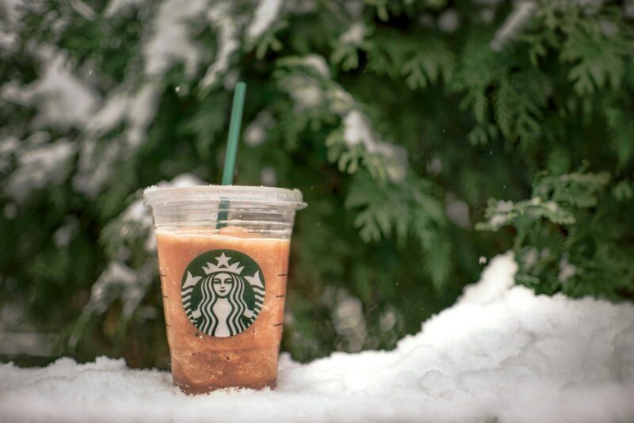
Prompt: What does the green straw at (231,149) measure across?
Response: about 6 millimeters

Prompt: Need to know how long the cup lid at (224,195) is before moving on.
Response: about 100 millimeters

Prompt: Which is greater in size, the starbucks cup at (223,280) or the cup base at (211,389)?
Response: the starbucks cup

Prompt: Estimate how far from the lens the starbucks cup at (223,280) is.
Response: about 478 millimeters

